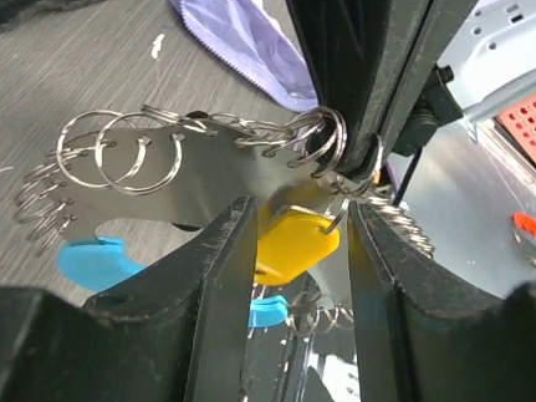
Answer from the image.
Prompt: Give me the side offset to the yellow tag, measured from the fingertips.
Response: left: 0.2 cm

Prompt: Depth estimate for the yellow tag, please.
Response: about 17.0 cm

